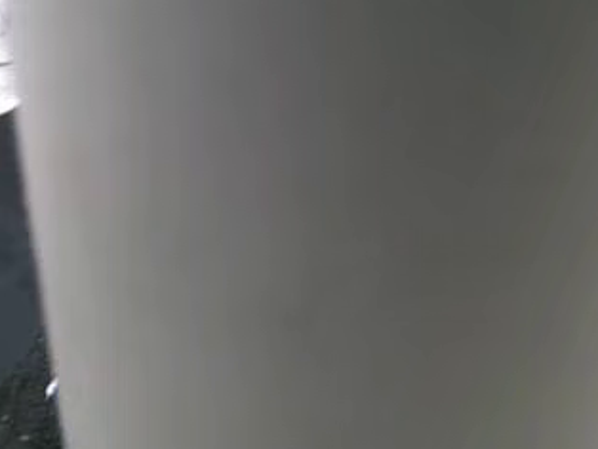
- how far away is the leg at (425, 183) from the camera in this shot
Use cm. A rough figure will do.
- Approximately 5 cm.
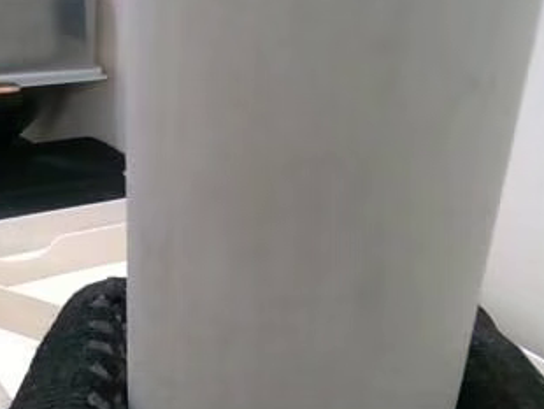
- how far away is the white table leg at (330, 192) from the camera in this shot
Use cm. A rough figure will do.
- Approximately 6 cm.
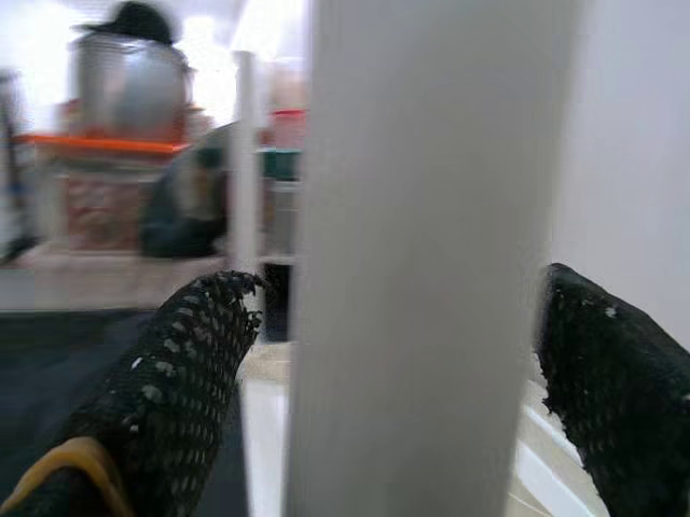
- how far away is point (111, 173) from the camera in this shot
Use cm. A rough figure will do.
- Approximately 82 cm.
